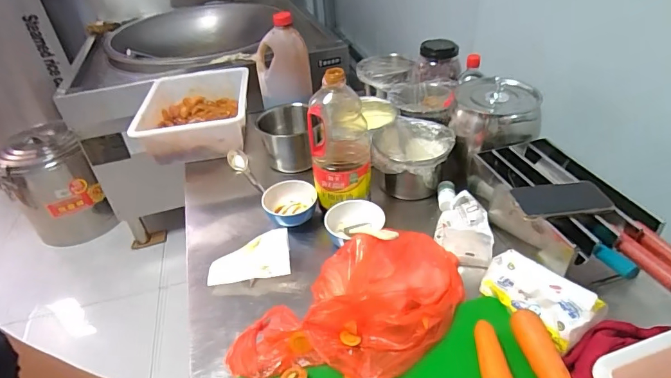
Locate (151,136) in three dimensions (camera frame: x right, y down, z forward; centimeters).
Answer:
(-42.9, -12.2, 96.8)

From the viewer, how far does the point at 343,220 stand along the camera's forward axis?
793 millimetres

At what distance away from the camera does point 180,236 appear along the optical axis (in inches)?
73.54

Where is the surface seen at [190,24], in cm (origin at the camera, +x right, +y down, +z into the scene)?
(-75.7, -85.8, 217.0)

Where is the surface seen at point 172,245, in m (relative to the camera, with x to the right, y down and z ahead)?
(-0.728, 0.254, 1.855)

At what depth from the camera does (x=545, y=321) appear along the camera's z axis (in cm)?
57.0

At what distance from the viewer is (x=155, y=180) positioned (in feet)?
5.58

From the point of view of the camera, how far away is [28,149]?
169.1cm

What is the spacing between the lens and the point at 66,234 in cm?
187.5

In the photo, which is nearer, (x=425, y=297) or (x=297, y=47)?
(x=425, y=297)

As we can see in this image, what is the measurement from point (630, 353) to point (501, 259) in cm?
21.2

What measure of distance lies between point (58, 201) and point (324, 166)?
4.898ft

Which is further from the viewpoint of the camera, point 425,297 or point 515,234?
point 515,234

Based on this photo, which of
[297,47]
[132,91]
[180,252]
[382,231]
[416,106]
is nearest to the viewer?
[382,231]

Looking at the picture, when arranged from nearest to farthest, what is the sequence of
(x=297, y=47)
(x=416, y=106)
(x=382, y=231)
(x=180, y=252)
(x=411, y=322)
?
(x=411, y=322) → (x=382, y=231) → (x=416, y=106) → (x=297, y=47) → (x=180, y=252)

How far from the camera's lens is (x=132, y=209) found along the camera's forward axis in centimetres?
173.7

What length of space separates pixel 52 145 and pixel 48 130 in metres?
0.07

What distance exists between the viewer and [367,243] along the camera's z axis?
67.9 cm

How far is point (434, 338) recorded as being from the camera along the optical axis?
1.890ft

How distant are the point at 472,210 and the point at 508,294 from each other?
6.28 inches

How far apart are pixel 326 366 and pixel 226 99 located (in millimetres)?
868

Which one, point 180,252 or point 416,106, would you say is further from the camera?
point 180,252

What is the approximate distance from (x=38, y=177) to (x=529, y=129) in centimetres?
180.0
